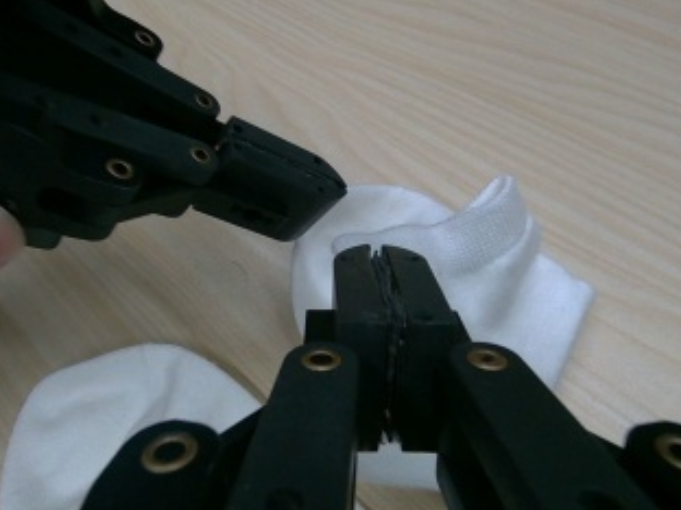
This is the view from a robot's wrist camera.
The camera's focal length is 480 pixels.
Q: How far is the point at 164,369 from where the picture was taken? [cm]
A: That's 16.4 cm.
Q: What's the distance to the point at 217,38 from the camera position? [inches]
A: Around 10.4 in.
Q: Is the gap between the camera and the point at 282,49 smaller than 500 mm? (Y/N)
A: Y
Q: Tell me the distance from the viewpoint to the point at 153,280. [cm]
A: It's about 18.4 cm away.
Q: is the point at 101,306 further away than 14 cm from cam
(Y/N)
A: Y
